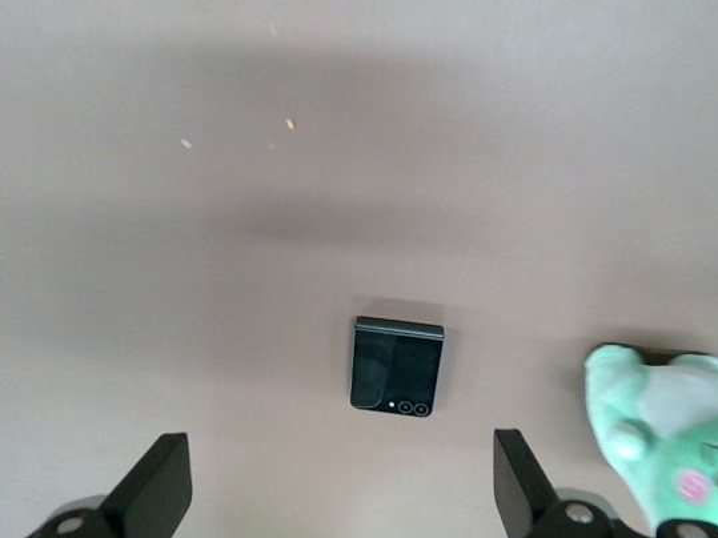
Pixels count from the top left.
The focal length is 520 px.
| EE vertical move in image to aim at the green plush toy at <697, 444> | Down. |
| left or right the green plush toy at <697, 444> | Right. |
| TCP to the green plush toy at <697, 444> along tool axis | 106 mm. |
